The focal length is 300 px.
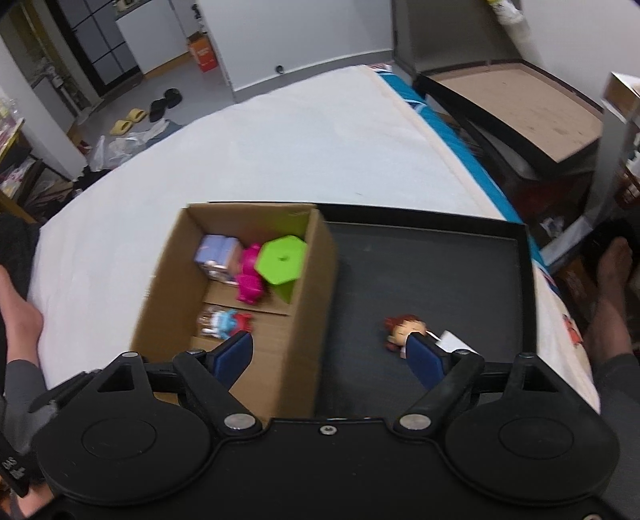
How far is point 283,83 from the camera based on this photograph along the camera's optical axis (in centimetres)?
136.5

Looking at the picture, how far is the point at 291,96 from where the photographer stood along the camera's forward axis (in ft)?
1.74

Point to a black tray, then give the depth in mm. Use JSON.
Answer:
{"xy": [520, 107], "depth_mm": 466}

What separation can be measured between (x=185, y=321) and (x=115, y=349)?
0.534 ft

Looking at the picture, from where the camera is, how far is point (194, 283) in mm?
313

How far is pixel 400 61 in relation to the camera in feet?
4.38

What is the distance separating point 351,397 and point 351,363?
0.04m

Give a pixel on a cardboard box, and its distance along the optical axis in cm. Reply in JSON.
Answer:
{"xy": [312, 280], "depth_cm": 24.3}

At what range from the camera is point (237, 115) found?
53.2cm

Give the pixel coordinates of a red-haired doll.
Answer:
(404, 329)

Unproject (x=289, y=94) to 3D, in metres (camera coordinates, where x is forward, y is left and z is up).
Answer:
(0.535, 0.081, 0.348)

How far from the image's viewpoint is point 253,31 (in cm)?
106.8

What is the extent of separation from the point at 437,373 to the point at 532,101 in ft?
2.30

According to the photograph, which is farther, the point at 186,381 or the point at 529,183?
the point at 529,183

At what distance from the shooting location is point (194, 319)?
0.31 meters

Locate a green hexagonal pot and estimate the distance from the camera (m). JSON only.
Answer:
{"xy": [281, 260], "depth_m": 0.287}

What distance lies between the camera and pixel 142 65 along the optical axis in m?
1.75

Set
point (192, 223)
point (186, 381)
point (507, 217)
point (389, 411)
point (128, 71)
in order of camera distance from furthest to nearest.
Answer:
point (128, 71), point (507, 217), point (192, 223), point (389, 411), point (186, 381)

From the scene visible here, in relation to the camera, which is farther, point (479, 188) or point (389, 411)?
point (479, 188)

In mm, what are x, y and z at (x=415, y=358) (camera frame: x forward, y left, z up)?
(115, -36, -38)
